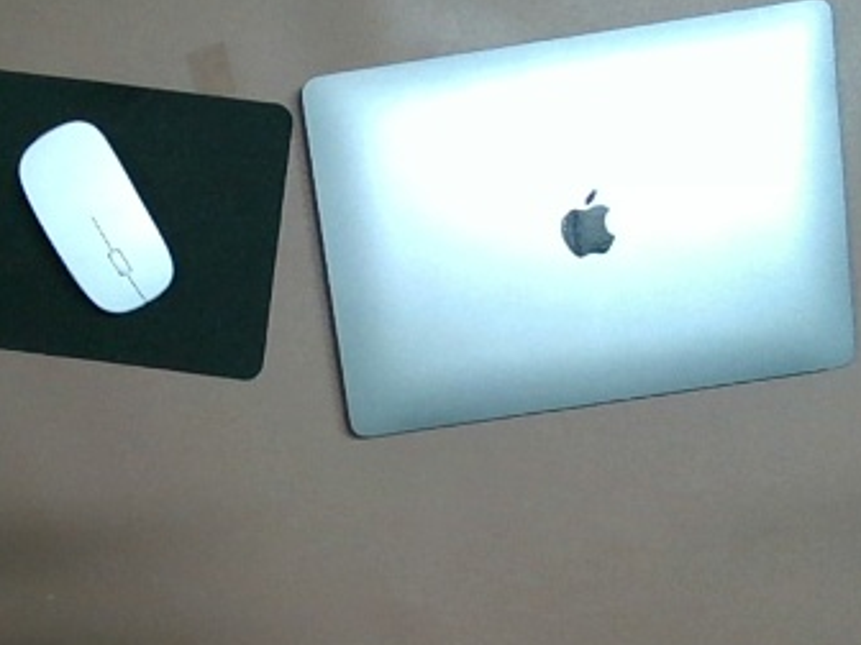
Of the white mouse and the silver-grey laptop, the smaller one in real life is the white mouse.
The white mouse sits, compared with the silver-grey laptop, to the left in the photo.
